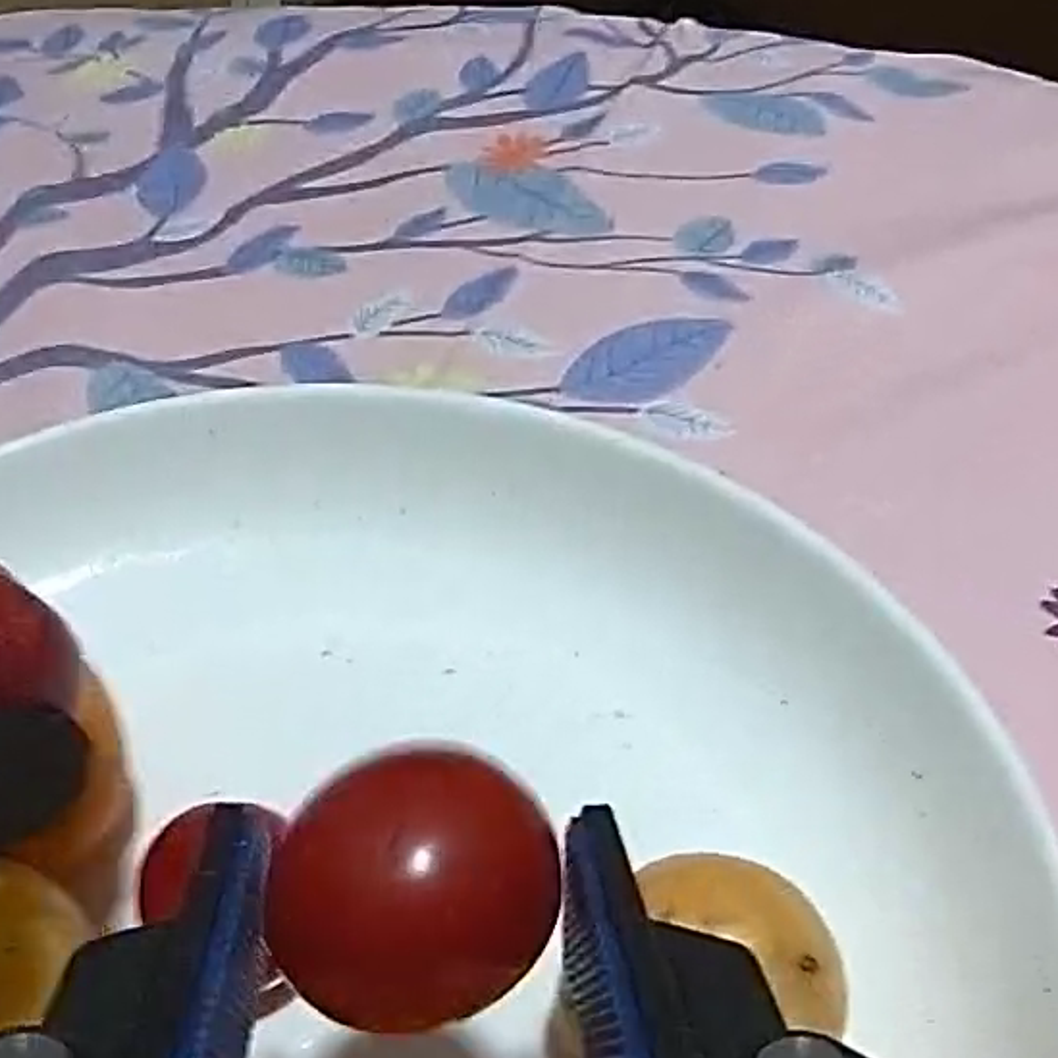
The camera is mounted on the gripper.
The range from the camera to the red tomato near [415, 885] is 0.106 m.
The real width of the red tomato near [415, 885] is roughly 0.029 m.
